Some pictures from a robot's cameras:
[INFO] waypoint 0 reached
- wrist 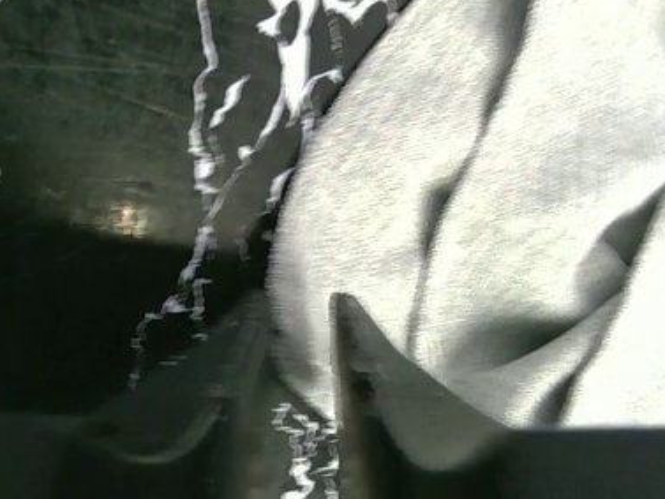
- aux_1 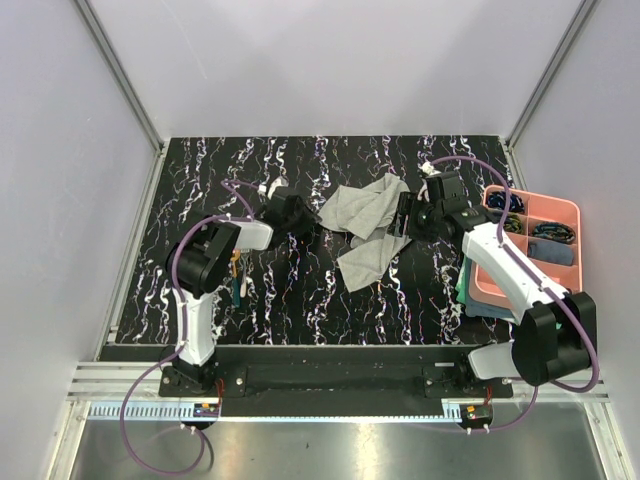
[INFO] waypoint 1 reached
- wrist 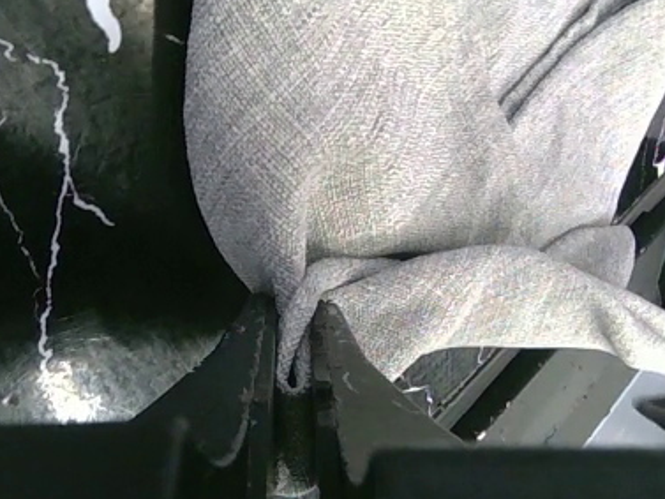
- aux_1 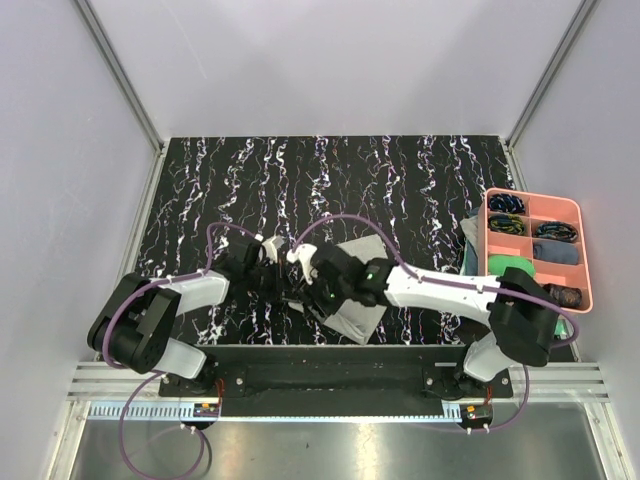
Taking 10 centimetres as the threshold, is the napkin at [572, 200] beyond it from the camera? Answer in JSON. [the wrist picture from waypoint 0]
{"estimate": true}

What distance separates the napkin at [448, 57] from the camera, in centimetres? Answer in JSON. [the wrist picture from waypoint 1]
{"estimate_cm": 17.5}

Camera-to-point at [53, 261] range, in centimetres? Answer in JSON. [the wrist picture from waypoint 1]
{"estimate_cm": 11.9}

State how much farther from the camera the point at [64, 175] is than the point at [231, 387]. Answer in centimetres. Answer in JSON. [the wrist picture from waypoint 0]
{"estimate_cm": 2.1}

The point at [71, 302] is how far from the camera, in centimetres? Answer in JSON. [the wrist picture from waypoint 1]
{"estimate_cm": 12.5}

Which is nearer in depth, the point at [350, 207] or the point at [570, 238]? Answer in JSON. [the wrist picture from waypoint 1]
{"estimate": "point at [350, 207]"}

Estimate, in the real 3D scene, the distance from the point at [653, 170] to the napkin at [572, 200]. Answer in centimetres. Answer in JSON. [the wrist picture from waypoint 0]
{"estimate_cm": 4.4}

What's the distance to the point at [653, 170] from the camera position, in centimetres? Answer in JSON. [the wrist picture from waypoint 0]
{"estimate_cm": 22.6}

